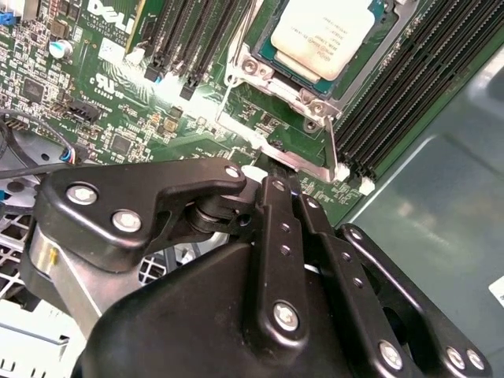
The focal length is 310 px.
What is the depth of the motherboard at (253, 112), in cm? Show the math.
Physical span ≈ 25.7 cm
Opposite edges: (24, 112), (438, 112)
Span in the image = 438 - 24 = 414 px
Depth = focal length × physical span / span in the image = 310 × 25.7 / 414 = 19.2 cm
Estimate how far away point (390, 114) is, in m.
0.189
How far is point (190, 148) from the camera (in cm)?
20.6
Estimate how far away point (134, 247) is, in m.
0.067
